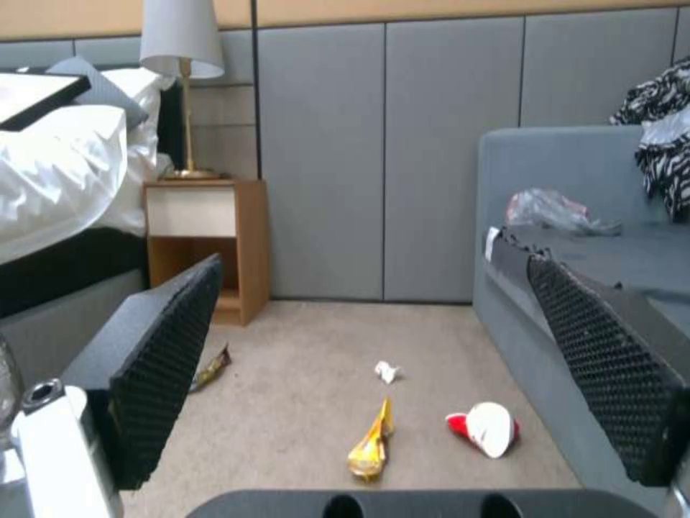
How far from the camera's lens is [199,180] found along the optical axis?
4.433ft

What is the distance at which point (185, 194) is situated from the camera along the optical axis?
1354 millimetres

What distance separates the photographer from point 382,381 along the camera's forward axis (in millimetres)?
1028

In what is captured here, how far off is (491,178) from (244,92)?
43.58 inches

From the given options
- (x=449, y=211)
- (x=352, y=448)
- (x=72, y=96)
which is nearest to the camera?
(x=352, y=448)

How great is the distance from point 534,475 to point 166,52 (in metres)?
1.507

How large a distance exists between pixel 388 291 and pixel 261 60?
987 millimetres

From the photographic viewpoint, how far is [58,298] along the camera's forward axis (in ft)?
3.329

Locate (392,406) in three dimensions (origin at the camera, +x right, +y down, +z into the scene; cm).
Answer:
(12.1, 29.0, 91.1)

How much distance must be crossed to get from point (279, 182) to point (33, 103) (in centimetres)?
87.8

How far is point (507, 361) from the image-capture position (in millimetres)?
1033

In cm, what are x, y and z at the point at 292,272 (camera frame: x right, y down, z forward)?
(-26.3, 5.2, 172.6)

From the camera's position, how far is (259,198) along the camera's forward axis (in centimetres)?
155.8

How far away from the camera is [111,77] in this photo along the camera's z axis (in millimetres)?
1447

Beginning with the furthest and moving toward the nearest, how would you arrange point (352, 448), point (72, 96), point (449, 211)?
1. point (449, 211)
2. point (72, 96)
3. point (352, 448)

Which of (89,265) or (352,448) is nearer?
(352,448)

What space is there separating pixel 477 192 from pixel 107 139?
1.346 m

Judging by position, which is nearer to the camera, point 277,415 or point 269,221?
point 277,415

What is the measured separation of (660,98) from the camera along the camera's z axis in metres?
1.298

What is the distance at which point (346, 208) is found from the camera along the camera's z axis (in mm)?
1646

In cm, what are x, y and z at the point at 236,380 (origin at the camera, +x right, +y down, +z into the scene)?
(-32.8, 27.6, 104.5)

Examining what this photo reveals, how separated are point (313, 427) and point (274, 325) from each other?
661 mm

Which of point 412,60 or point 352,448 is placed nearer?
point 352,448
